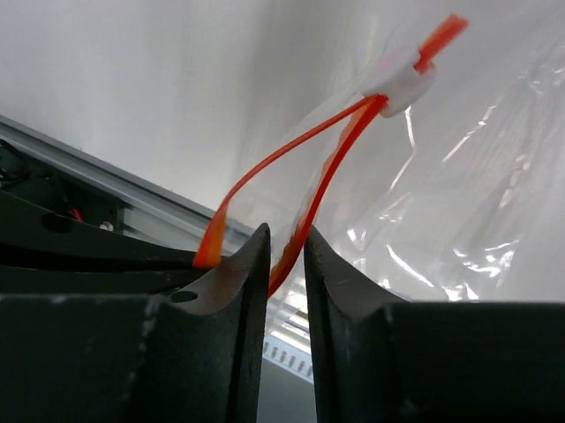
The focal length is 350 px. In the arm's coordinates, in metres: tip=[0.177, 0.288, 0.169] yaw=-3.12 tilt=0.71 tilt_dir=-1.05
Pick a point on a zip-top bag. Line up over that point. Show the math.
Zip-top bag: at (458, 203)
Going straight down, the gripper lands at: (358, 184)
Offset right in the picture ≈ 0.079 m
Offset up in the picture ≈ -0.010 m
Picture right, in the arm's axes = (cos(yaw), sin(yaw)) = (cos(-3.12), sin(-3.12)) = (-1.000, -0.022)
Picture up, in the arm's axes = (-sin(yaw), cos(yaw)) = (0.022, -1.000)
Move = offset right * picture right + offset up * picture up = 0.079 * (-1.000, -0.022) + (-0.010) * (0.022, -1.000) = (-0.079, 0.008) m
New position = tip + move = (0.177, 0.288) + (-0.079, 0.008) = (0.098, 0.296) m
Distance to move = sqrt((-0.079)^2 + 0.008^2) = 0.079 m
Lined up before moving (within 0.02 m)? 0.079 >= 0.02, so no
